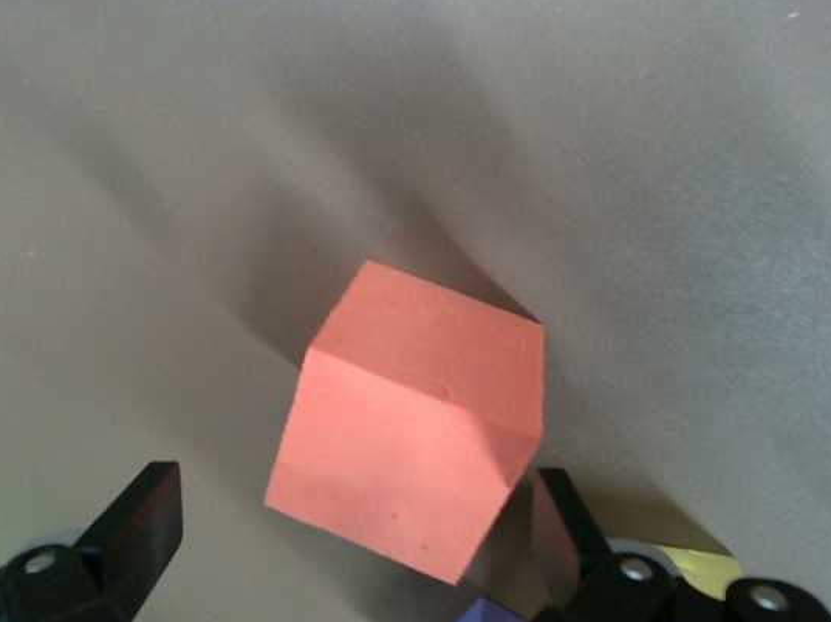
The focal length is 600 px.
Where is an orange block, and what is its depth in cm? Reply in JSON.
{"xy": [413, 430], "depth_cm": 15.4}
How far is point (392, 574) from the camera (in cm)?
26.3
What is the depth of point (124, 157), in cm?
20.6
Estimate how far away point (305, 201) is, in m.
0.199
